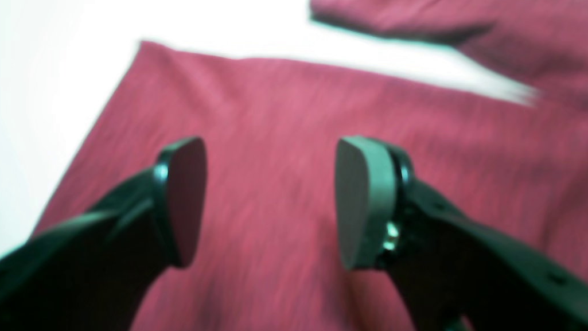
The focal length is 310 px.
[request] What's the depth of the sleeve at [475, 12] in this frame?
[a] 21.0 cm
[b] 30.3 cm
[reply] a
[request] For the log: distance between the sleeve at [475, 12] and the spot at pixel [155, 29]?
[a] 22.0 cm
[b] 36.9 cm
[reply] a
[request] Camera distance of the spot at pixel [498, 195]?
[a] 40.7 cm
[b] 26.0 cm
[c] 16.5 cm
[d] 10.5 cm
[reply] c
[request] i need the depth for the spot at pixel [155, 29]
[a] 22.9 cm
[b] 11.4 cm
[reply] a
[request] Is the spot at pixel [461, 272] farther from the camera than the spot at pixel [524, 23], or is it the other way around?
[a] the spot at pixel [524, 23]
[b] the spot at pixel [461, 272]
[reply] a
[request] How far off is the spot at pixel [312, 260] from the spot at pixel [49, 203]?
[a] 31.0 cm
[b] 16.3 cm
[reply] b
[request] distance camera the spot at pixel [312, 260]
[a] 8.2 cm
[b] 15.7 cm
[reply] b
